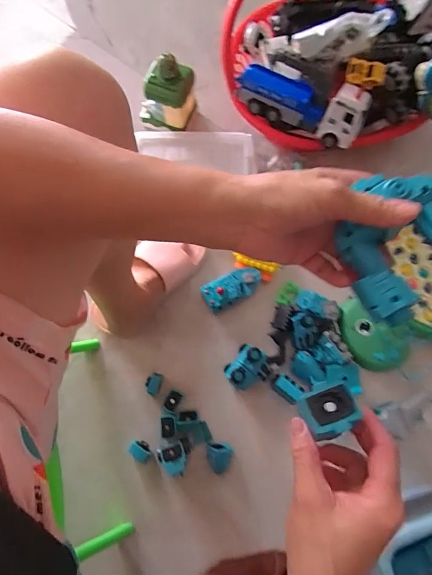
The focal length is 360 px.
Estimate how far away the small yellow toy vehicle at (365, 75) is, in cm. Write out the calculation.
Opposite edges: (345, 71), (385, 78)
Physical size ≈ 6.5 cm
Size in the image = √((385 − 345)² + (78 − 71)²) = 41 px
Depth = focal length × physical size / size in the image = 360 × 6.5 / 41 = 57.1 cm
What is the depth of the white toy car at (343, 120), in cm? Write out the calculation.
Opposite edges: (356, 85), (327, 147)
Physical size ≈ 10.9 cm
Size in the image = √((356 − 327)² + (147 − 85)²) = 68 px
Depth = focal length × physical size / size in the image = 360 × 10.9 / 68 = 57.7 cm
